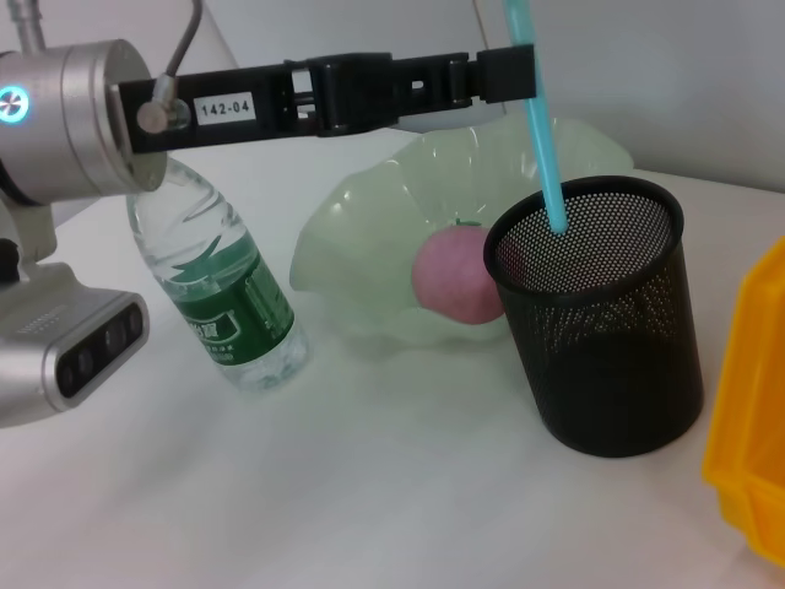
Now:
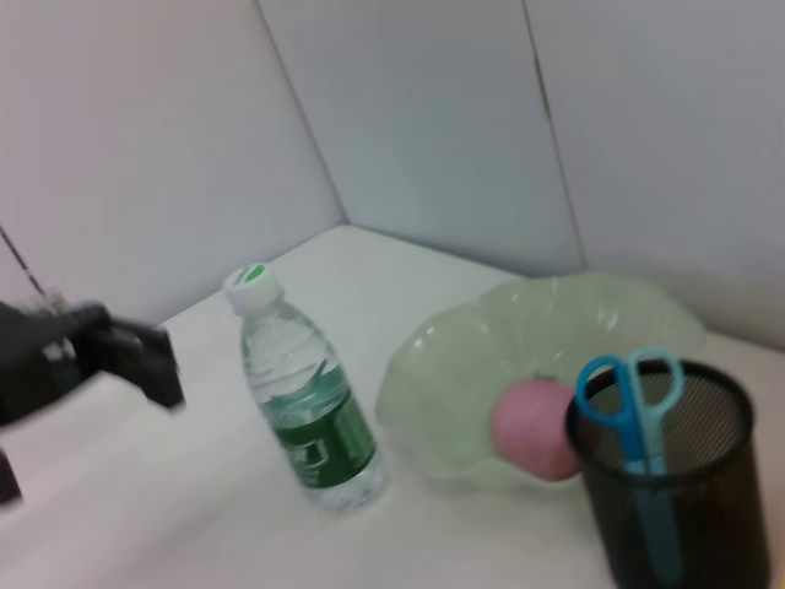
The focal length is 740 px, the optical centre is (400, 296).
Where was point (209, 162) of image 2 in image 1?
[91, 39]
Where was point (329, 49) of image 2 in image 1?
out of view
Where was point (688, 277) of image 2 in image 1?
[612, 114]
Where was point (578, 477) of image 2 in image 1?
[504, 317]
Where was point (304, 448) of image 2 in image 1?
[213, 322]
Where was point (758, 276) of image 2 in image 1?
[684, 101]
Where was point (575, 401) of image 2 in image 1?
[495, 231]
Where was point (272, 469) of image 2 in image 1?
[190, 354]
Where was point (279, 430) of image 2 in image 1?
[182, 303]
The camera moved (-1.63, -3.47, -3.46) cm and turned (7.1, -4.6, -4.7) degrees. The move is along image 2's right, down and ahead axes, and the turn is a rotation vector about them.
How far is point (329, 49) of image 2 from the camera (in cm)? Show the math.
In image 1: out of view, so can't triangulate
Estimated depth ~ 78.3 cm
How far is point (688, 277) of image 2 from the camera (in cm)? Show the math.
In image 1: (612, 114)
Lens distortion: small
With the camera's turn undone = (612, 114) rotated by (-7.1, 4.6, 4.7) degrees = (683, 226)
Shift in y = 226 - 277 = -51 px
Pixels from centre = 226 - 296 = -70 px
Depth = (focal length * move down - pixels from centre * move ahead) / shift = (740 * (-3.47) - (-70) * (-3.46)) / (-51) = (-2567.8 - 242.2) / (-51) = -2810 / (-51) = 55.1 cm
